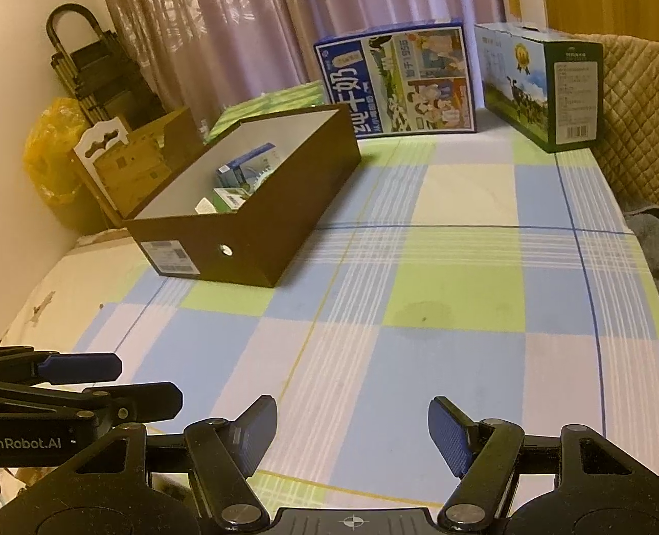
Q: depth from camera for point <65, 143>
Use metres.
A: Looks like 1.339 m.
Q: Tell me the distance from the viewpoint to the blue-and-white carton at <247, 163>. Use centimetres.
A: It's roughly 69.0 cm from the lens.
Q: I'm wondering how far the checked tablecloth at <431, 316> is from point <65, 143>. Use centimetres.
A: Looks like 171.2 cm.
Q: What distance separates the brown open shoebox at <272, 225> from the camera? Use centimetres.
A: Its depth is about 48.2 cm.
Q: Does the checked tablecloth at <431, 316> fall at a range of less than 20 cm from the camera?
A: no
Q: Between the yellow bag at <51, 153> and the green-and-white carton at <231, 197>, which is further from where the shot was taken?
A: the yellow bag
